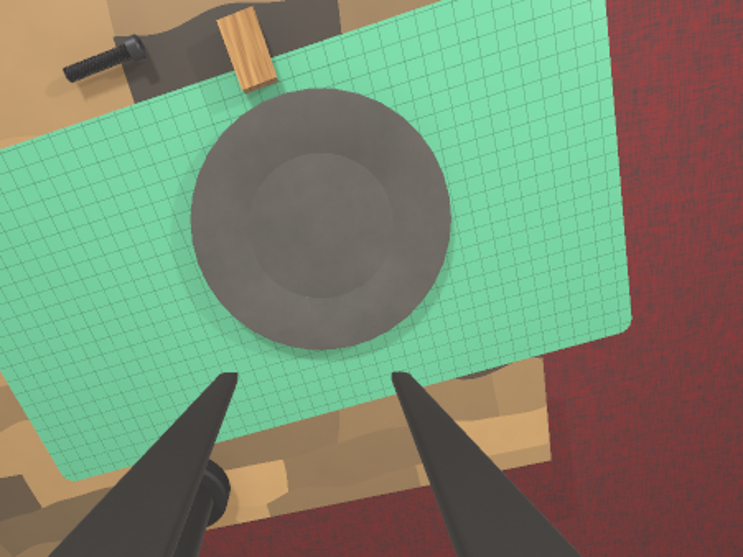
- Find the gripper displacement, left-right and up-down in the camera view, that aligns it with the bolt.
[A] 17 cm to the left, then 15 cm up
[B] 17 cm to the right, then 15 cm up
[C] 17 cm to the left, then 15 cm down
[D] 17 cm to the right, then 15 cm down
- A
- How much left-right adjustment before the fingers are lined up with the block?
[A] 5 cm to the left
[B] 5 cm to the right
- A
- Looking through the gripper camera, what's the vertical distance between the gripper's aim line and the block?
[A] 16 cm down
[B] 16 cm up
- B
- I need the approach-axis distance from the fingertips to the bolt.
[A] 17 cm
[B] 25 cm
- B
- How much further along its pointing direction must the tool tip go to reach the level of the plate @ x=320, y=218?
[A] 27 cm
[B] 54 cm
[C] 110 cm
- A
- What about point x=224, y=249, within 18 cm of the jaw tips?
[A] No
[B] Yes
- A
